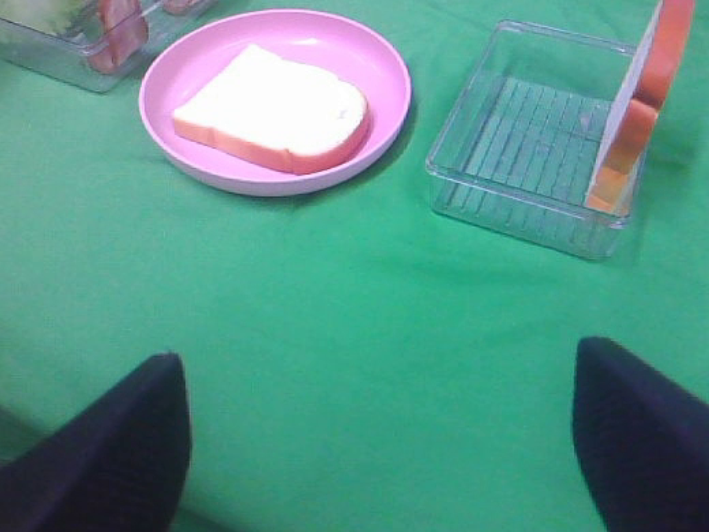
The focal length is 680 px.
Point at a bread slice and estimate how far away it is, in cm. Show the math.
Location: (281, 113)
Endpoints: (205, 85), (360, 142)
Apparent size = √((360 - 205)² + (142 - 85)²) = 165 px
Real size ≈ 12.9 cm
Distance = focal length · real size / apparent size = 680 · 12.9 / 165 = 53.2 cm
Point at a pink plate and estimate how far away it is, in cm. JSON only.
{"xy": [336, 42], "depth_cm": 58.8}
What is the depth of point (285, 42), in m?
0.593
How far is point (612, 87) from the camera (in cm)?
55.9
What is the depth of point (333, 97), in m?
0.517
